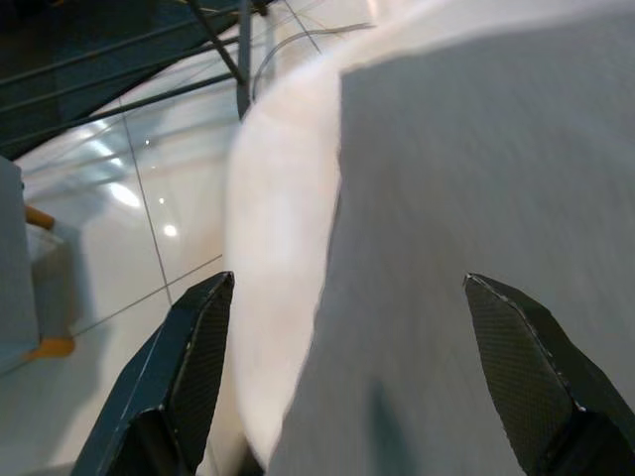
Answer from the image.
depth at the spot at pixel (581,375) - 7.0 centimetres
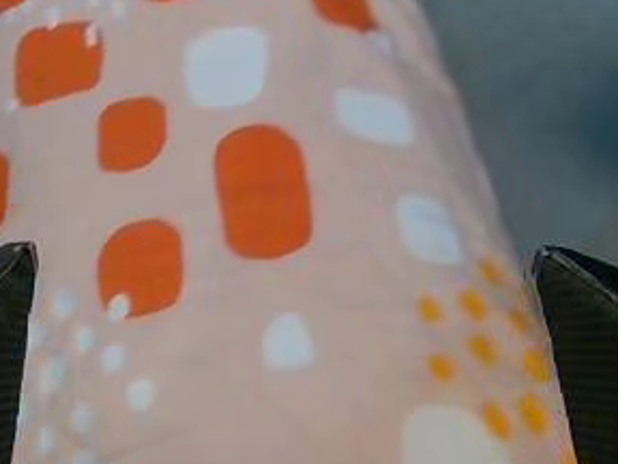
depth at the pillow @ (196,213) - 41.9 centimetres
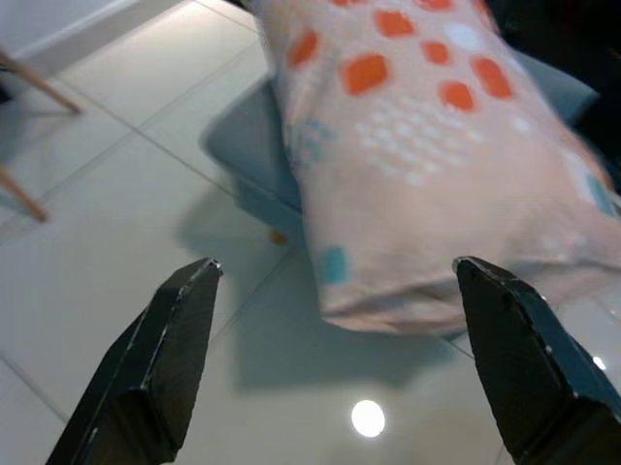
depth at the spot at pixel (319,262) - 44.7 centimetres
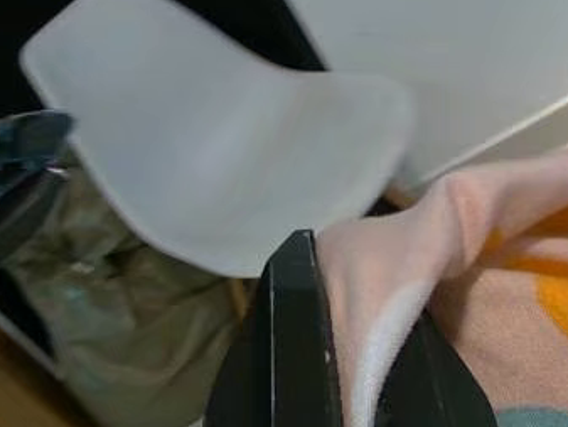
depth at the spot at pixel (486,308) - 10.0 centimetres
